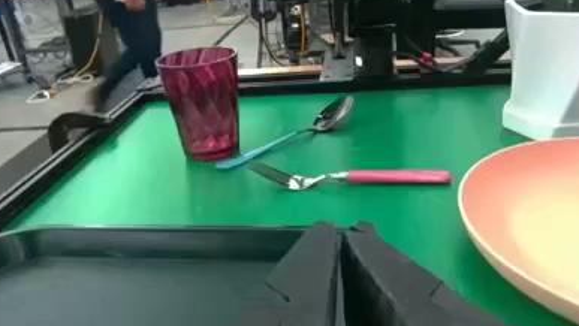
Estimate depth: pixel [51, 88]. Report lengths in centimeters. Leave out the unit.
323.8
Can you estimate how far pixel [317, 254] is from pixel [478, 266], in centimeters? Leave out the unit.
28.5
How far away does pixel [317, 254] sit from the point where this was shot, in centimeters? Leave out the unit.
8.4
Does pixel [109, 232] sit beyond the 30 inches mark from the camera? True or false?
false
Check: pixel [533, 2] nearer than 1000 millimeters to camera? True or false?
true
